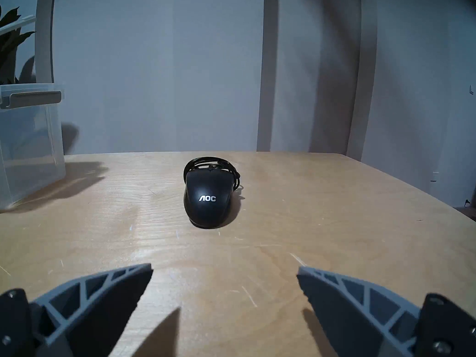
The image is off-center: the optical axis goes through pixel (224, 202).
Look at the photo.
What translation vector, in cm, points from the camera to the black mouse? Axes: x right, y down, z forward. (-1.4, -2.7, 25.1)
